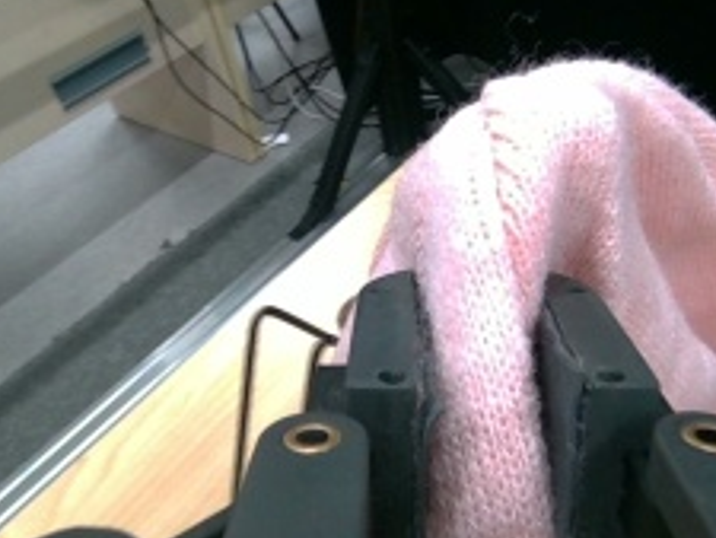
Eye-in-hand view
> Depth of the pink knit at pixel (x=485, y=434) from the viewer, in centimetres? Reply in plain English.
In this image, the depth of the pink knit at pixel (x=485, y=434) is roughly 8.2 cm.
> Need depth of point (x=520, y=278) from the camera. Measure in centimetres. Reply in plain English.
From the viewpoint of this photo, point (x=520, y=278) is 9.2 cm away.
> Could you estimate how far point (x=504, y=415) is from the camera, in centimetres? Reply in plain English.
The camera depth at point (x=504, y=415) is 8.3 cm.
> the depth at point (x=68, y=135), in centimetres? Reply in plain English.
Point (x=68, y=135) sits 195.9 cm from the camera.
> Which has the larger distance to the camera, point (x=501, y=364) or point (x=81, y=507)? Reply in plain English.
Of point (x=501, y=364) and point (x=81, y=507), the one sitting further away is point (x=81, y=507).
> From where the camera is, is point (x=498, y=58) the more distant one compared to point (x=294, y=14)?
no
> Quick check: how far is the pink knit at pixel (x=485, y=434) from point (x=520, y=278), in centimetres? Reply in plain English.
The distance separating the pink knit at pixel (x=485, y=434) and point (x=520, y=278) is roughly 2.2 cm.
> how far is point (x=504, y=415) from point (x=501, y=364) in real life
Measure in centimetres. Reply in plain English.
The 3D distance between point (x=501, y=364) and point (x=504, y=415) comes to 0.6 cm.
